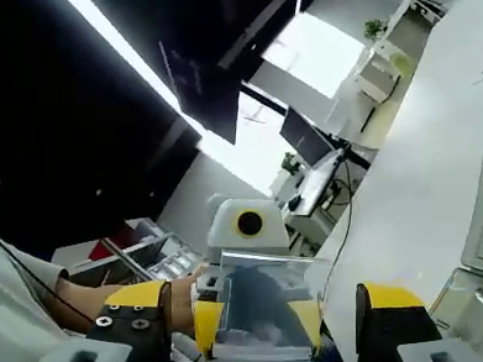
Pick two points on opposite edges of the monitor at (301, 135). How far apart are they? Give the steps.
Physical span ≈ 21.8 cm
Opposite edges: (285, 116), (321, 157)
Span in the image = √((321 − 285)² + (157 − 116)²) = 55 px
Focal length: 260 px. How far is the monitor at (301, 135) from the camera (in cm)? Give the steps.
Distance from the camera = focal length × physical span ÷ span in the image = 260 × 21.8 ÷ 55 = 103.1 cm
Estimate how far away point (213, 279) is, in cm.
20.1
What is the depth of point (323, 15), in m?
4.520
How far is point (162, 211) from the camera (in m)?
4.388
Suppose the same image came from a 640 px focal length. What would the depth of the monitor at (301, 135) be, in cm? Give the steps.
Distance from the camera = focal length × physical span ÷ span in the image = 640 × 21.8 ÷ 55 = 253.7 cm
